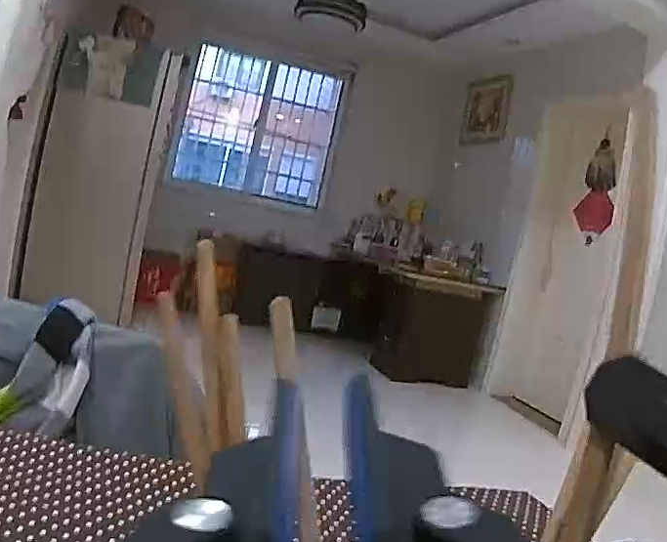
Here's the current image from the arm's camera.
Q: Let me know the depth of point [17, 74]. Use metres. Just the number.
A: 1.99
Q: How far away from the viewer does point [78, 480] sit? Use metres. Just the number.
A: 0.42
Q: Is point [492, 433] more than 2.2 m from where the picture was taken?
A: Yep.
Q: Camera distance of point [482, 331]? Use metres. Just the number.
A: 3.78
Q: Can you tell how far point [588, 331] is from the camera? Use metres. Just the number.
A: 3.16
